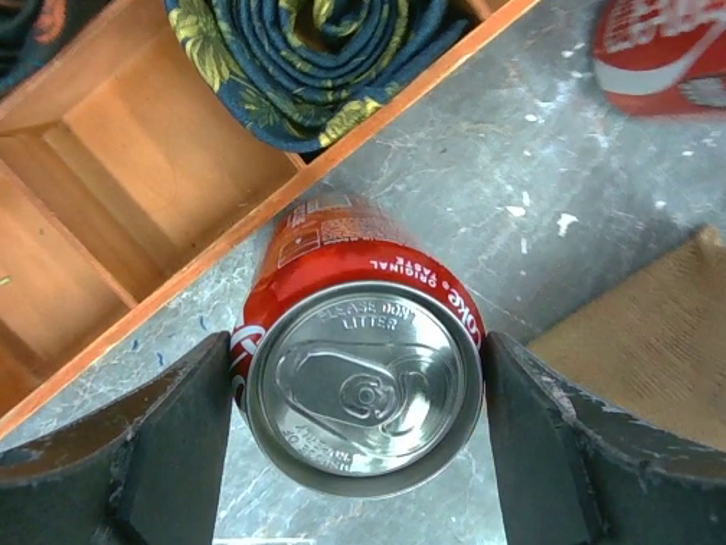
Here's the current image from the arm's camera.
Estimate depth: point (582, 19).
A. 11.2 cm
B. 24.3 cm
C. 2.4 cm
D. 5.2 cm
B.
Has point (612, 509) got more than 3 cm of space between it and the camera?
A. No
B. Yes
B.
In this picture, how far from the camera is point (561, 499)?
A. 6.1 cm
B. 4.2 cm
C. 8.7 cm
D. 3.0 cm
C.
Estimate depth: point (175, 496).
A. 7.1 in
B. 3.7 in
B.
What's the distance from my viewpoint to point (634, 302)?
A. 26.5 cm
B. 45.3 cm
A.
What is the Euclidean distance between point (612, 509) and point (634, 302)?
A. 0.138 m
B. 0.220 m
B.
